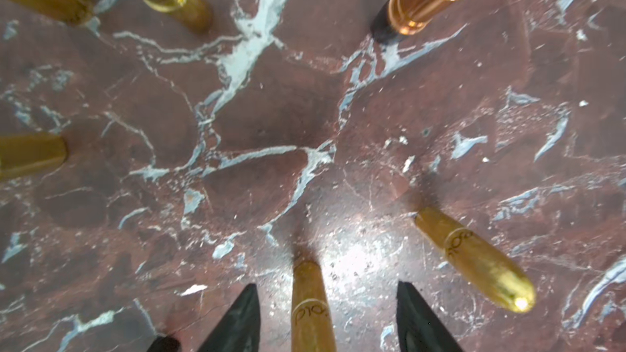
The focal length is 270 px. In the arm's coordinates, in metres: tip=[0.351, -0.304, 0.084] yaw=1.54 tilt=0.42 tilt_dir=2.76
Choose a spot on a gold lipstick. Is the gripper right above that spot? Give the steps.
Gold lipstick: at (314, 322)
Going straight down, the gripper lands at: (311, 223)
Gap right in the image ≈ -0.003 m
Gap up in the image ≈ -0.025 m
Image right, in the arm's axes = (cos(yaw), sin(yaw)) = (cos(1.54), sin(1.54)) = (0.031, 1.000)
Image up, in the arm's axes = (-sin(yaw), cos(yaw)) = (-1.000, 0.031)
Move = gap right × image right + gap up × image up = -0.003 × (0.031, 1.000) + (-0.025) × (-1.000, 0.031) = (0.025, -0.004) m
Goal = tip + move = (0.351, -0.304) + (0.025, -0.004) = (0.376, -0.308) m
Length of the move = √(0.025² + (-0.004)²) = 0.025 m
Lined up (within 0.02 m)? 0.025 ≥ 0.02, so no
